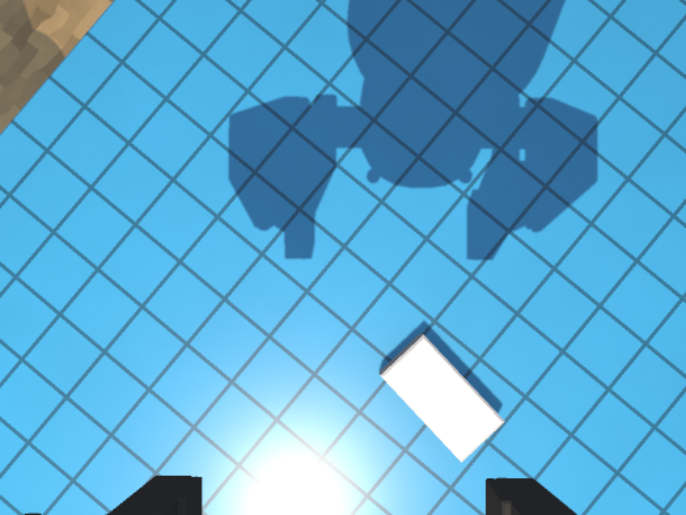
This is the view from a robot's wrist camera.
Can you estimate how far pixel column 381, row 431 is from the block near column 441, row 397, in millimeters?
About 37 mm.
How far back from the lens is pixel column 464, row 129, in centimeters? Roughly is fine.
About 29 cm.
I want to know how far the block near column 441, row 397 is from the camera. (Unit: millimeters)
About 271 mm.
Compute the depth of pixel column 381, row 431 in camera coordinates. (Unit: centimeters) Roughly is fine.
About 28 cm.
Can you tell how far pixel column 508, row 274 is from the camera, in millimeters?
About 289 mm.
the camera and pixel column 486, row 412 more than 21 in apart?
No.
